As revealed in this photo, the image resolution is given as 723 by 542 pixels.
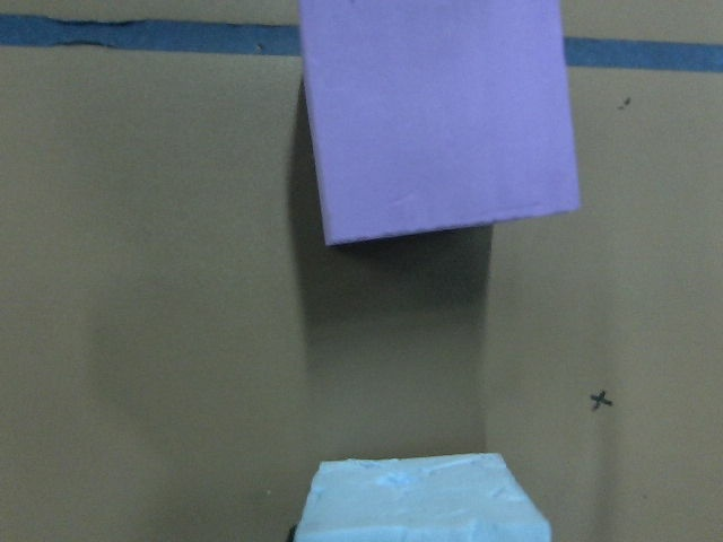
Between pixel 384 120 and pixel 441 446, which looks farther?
pixel 441 446

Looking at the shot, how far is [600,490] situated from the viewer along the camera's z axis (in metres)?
0.191

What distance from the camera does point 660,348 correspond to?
0.191 m

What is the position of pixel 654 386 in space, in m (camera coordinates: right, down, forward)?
(0.107, 0.043, 0.191)

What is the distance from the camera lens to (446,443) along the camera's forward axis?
185mm

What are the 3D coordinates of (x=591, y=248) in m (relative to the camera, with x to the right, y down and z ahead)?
(0.082, -0.007, 0.187)

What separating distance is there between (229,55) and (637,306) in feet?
0.550

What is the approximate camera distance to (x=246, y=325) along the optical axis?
0.579 feet

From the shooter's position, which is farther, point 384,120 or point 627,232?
point 627,232

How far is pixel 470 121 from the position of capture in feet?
0.397

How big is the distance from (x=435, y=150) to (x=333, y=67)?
3.0 centimetres

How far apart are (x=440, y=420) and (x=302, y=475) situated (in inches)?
2.03

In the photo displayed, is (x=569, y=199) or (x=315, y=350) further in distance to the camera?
(x=315, y=350)

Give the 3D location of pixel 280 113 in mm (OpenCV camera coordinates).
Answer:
(-28, -52, 175)

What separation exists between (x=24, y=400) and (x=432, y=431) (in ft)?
0.448

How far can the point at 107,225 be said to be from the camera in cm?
17.1

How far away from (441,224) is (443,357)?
0.075 meters

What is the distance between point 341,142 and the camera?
0.391ft

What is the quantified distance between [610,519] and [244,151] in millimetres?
186

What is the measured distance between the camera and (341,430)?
0.181 metres

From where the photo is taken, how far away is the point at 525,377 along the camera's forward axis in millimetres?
187
